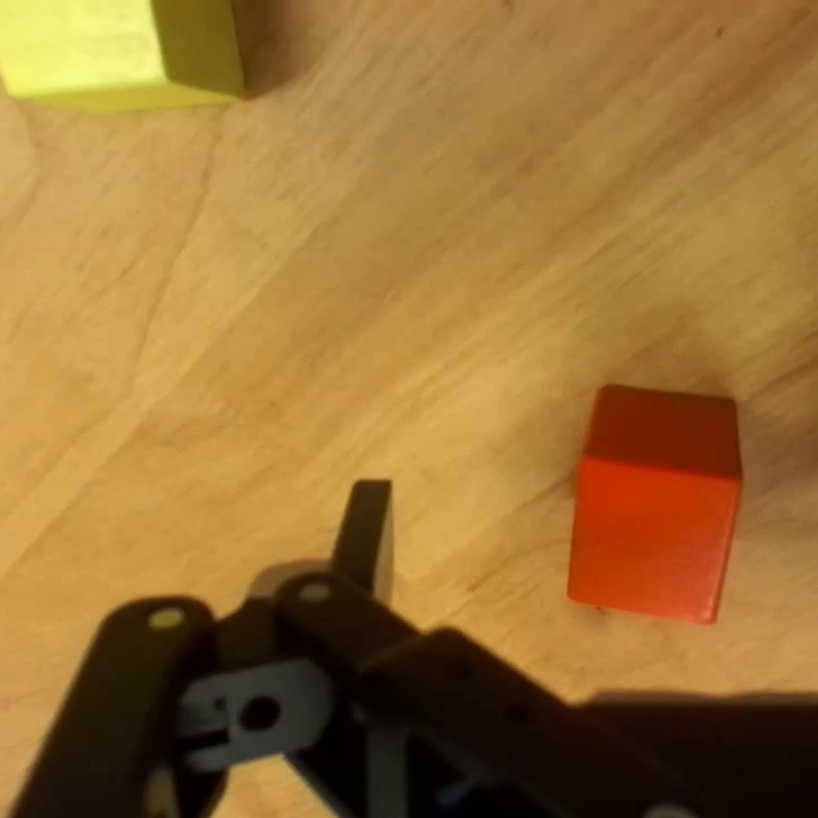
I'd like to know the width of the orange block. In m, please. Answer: 0.028 m
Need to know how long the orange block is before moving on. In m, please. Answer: 0.044 m
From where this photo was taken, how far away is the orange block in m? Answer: 0.151 m
